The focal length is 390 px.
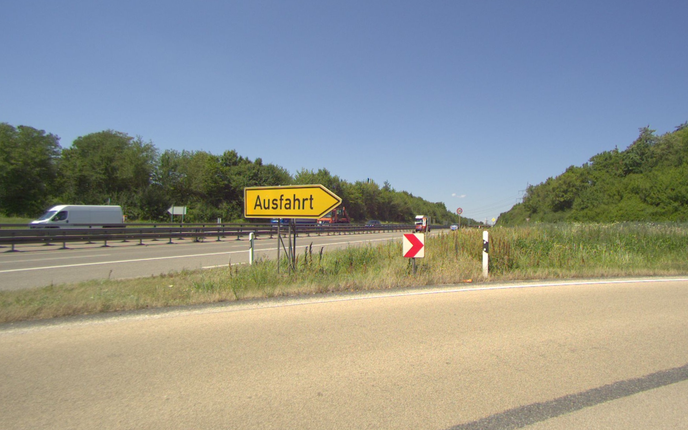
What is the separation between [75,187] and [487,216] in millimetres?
65335

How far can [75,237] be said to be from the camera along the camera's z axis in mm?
19299

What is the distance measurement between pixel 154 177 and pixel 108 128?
608 inches

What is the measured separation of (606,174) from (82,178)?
3513 inches

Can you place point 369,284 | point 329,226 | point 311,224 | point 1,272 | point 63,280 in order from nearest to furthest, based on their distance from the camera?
point 369,284 → point 63,280 → point 1,272 → point 311,224 → point 329,226

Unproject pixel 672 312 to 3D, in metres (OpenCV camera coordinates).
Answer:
(4.81, 1.37, 5.59)

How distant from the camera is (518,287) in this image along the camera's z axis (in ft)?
23.6

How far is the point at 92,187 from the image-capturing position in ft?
202

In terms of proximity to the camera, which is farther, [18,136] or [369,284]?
[18,136]

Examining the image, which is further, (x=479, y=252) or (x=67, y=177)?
(x=67, y=177)

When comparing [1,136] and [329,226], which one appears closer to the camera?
[329,226]

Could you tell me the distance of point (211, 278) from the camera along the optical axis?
931 centimetres

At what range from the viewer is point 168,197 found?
6361cm

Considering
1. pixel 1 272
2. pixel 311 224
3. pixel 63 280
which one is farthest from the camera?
pixel 311 224

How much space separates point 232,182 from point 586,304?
67.6 meters

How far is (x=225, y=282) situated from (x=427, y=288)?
177 inches

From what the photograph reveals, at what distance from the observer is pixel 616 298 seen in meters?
6.53

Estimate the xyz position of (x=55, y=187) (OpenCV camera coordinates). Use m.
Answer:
(-43.89, -4.01, 59.52)

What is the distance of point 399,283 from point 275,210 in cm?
358

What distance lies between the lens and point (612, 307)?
583cm

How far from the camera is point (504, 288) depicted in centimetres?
700

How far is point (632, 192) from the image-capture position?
210 feet

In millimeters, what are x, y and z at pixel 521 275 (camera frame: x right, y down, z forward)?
(3934, 1279, 8495)
